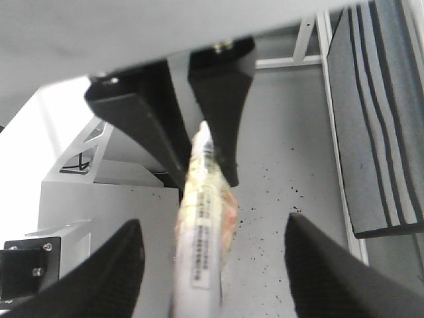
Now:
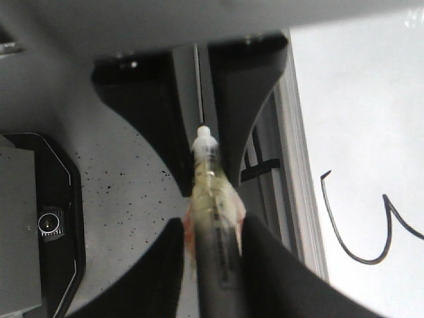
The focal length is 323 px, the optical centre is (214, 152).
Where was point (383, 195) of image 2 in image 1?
out of view
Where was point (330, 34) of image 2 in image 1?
out of view
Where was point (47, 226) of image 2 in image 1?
hidden
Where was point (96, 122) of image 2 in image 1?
hidden
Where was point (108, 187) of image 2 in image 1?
[241, 222]
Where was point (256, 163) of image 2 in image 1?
[414, 220]
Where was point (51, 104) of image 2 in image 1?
hidden
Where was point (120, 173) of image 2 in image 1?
[251, 209]
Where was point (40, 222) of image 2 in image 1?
hidden
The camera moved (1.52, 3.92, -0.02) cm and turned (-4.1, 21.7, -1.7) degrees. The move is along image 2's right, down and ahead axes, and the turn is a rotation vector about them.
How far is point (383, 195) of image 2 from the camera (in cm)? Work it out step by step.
In image 1: out of view, so can't triangulate
Depth: about 25.4 cm
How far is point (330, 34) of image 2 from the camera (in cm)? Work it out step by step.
In image 1: out of view, so can't triangulate
Depth: about 29.3 cm
